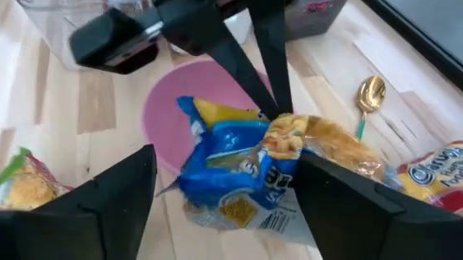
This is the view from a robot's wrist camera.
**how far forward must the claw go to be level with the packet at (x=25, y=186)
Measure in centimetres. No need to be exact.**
~10 cm

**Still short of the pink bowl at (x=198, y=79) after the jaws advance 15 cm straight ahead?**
yes

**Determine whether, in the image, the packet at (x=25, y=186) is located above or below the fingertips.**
below

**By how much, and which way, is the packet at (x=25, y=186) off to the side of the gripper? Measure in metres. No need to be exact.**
left 0.16 m

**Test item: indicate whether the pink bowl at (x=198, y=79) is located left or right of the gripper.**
left

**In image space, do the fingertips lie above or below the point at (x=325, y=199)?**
above

